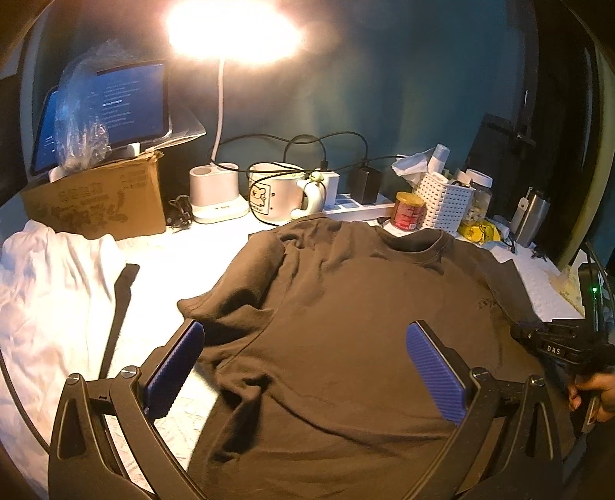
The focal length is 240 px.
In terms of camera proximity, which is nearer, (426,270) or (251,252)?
(251,252)

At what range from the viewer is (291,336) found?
212 millimetres

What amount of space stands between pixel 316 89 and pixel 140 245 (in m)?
0.366

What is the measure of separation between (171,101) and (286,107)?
0.192 meters

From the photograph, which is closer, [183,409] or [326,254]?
[183,409]

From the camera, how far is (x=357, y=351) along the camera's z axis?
0.684 ft

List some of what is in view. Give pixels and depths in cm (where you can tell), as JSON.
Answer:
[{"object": "tablet", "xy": [115, 107]}, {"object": "cardboard box", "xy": [96, 200]}, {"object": "brown T-shirt", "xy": [346, 327], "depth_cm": 23.1}, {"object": "white cloth", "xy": [46, 300]}, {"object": "lamp", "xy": [230, 30]}]

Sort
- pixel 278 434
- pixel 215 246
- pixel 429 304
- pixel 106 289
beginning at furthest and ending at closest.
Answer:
pixel 215 246 → pixel 429 304 → pixel 106 289 → pixel 278 434

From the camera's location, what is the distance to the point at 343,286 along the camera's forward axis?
0.280 metres

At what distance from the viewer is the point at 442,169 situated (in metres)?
0.387

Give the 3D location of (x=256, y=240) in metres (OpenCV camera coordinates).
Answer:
(-0.058, -0.017, 0.277)

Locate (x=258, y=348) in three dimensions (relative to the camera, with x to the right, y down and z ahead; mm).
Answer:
(-42, 83, 194)

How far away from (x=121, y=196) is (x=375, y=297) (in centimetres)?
36.7

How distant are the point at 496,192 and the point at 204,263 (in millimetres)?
803

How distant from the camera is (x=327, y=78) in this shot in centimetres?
30.0

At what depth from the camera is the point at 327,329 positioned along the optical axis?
225 mm

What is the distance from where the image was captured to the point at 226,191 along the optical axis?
39.5 cm

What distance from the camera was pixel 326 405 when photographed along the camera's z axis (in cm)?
16.2
